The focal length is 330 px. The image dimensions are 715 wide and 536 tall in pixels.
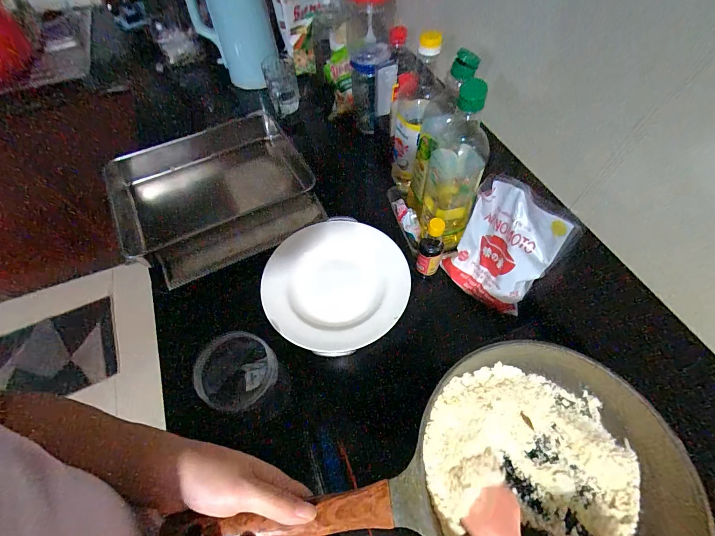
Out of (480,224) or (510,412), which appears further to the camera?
(480,224)

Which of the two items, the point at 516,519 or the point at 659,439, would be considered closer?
the point at 516,519

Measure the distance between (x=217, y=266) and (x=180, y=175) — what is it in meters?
0.299

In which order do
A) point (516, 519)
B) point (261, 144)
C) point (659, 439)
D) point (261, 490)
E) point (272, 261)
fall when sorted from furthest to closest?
point (261, 144) > point (272, 261) > point (659, 439) > point (516, 519) > point (261, 490)

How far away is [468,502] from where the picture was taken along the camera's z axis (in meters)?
0.304

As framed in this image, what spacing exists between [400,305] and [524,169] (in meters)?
0.254

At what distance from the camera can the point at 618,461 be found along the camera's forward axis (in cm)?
33.3

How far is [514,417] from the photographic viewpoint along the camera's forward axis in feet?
1.162

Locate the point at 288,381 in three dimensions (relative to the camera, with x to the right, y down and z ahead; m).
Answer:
(-0.114, 0.187, 0.542)

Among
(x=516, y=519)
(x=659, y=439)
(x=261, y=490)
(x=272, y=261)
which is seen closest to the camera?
(x=261, y=490)

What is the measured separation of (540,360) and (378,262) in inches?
9.80

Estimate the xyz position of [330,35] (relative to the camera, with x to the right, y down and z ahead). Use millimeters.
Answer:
(-63, -552, 777)

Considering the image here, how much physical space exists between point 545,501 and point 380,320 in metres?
0.255

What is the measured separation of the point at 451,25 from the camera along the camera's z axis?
47.5 cm

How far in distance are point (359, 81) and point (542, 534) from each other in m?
0.834

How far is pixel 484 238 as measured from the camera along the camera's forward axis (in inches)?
21.27

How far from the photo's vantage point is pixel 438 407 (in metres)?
0.339

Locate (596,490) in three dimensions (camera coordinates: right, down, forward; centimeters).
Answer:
(23.8, 22.1, 32.6)

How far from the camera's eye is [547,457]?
341 mm

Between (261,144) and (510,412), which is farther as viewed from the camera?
(261,144)

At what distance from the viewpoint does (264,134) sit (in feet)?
2.567

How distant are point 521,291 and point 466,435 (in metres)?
0.271

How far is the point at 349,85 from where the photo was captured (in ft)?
2.588
